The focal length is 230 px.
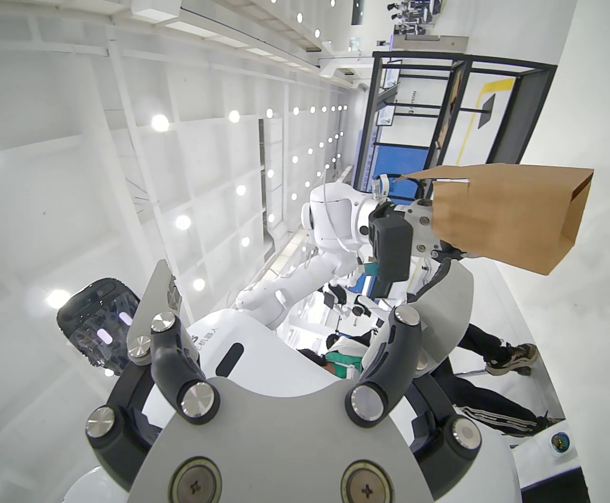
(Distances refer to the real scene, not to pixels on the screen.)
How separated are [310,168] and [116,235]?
16.648ft

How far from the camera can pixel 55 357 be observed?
275.9 centimetres

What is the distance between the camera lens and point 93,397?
123.61 inches

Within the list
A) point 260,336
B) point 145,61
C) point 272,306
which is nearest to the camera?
point 260,336

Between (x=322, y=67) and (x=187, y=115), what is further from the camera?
(x=322, y=67)

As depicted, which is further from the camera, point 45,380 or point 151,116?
point 151,116

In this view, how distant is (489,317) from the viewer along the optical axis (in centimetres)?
140.2

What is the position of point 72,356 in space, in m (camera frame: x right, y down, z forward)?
(-2.702, 1.342, 2.891)

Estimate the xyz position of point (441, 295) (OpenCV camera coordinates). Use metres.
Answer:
(0.058, 0.017, 0.081)

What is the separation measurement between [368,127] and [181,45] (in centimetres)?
391.1

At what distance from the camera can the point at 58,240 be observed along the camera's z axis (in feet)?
8.823

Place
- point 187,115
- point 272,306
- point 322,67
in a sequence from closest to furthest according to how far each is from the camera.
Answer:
1. point 272,306
2. point 187,115
3. point 322,67

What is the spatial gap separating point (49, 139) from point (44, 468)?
162.42 inches

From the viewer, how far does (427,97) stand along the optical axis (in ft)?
10.547

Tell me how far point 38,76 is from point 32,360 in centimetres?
322.9

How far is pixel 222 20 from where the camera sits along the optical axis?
3.440m

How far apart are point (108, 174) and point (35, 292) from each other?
1619 millimetres

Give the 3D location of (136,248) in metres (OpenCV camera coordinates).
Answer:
(-2.151, -0.030, 3.357)

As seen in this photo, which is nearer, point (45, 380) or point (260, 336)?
point (260, 336)

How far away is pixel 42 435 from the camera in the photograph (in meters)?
2.660

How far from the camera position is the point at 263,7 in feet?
11.336

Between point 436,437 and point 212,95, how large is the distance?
4879 mm

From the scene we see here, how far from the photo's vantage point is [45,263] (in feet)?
8.610
